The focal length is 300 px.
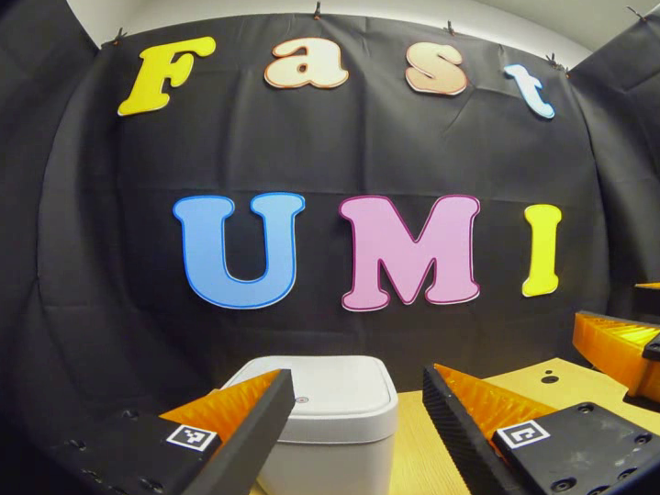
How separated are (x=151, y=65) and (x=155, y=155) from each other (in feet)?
1.31

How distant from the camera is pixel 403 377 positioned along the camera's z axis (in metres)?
0.74

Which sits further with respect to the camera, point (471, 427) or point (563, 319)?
point (563, 319)

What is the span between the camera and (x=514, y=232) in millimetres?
695

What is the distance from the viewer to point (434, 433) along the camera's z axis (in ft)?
1.71

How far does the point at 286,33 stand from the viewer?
652mm

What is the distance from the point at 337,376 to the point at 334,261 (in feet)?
1.21

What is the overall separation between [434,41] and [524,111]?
382 mm

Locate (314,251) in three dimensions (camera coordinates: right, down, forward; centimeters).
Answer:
(-3.8, 1.0, 70.2)

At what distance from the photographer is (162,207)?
27.25 inches

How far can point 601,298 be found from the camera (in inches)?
27.93

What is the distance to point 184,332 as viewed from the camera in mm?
727

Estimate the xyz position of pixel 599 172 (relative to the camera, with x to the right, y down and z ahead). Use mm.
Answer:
(940, -284, 667)

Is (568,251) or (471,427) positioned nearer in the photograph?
(471,427)

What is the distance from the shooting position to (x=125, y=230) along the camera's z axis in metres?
0.70

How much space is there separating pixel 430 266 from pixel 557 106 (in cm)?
79.6

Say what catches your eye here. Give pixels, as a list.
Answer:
- white desktop bin (332, 439)
